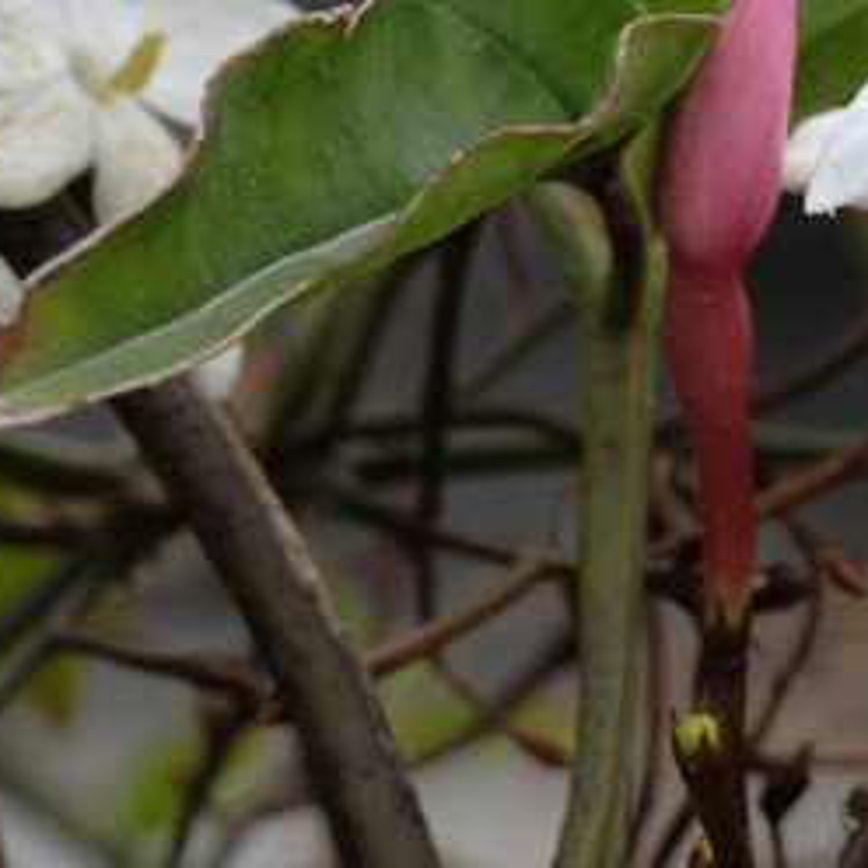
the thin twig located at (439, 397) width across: 2 mm
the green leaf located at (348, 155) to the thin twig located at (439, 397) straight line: 64 mm
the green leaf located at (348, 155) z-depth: 181 mm
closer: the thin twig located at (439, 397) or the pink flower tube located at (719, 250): the pink flower tube
